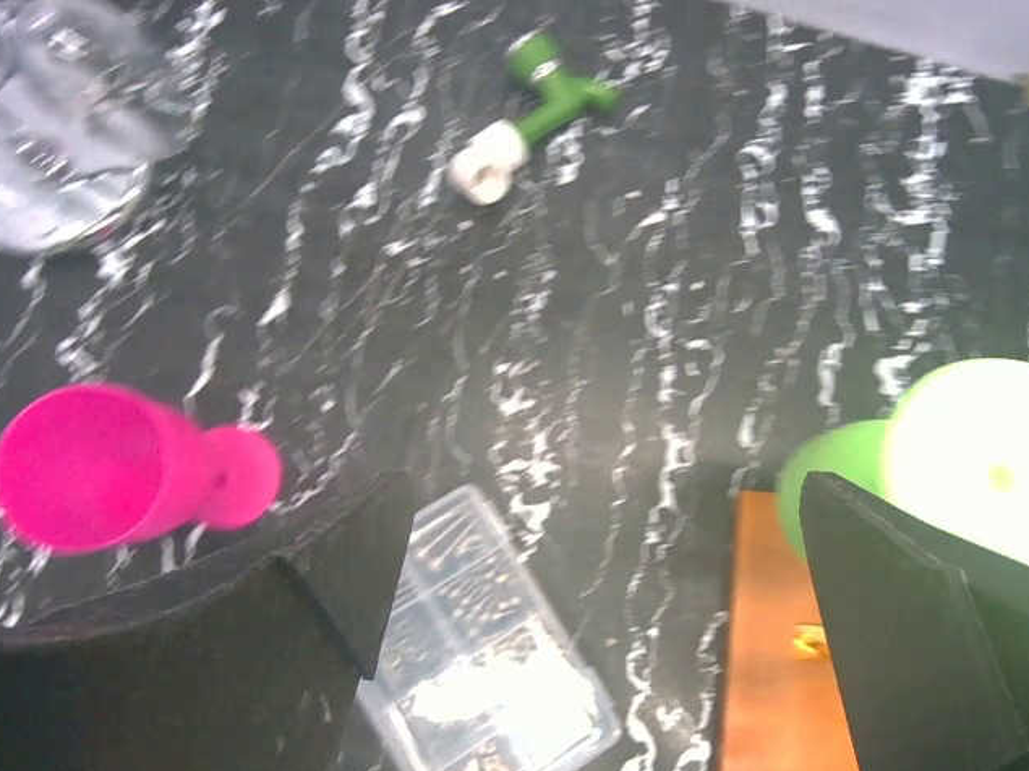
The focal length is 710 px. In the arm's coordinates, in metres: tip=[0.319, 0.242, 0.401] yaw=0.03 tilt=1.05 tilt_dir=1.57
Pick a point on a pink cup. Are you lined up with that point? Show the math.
Pink cup: at (109, 470)
Spot straight below the gripper: (572, 512)
Gap right in the picture ≈ -0.270 m
Gap up in the picture ≈ 0.023 m
Picture right, in the arm's axes = (cos(yaw), sin(yaw)) = (cos(0.03), sin(0.03)) = (1.000, 0.030)
Picture up, in the arm's axes = (-sin(yaw), cos(yaw)) = (-0.030, 1.000)
Move = gap right * picture right + gap up * picture up = -0.270 * (1.000, 0.030) + 0.023 * (-0.030, 1.000) = (-0.271, 0.015) m
Target = tip + move = (0.319, 0.242) + (-0.271, 0.015) = (0.048, 0.257) m
Distance to move = sqrt((-0.271)^2 + 0.015^2) = 0.271 m
Lined up (within 0.02 m)? 0.271 >= 0.02, so no
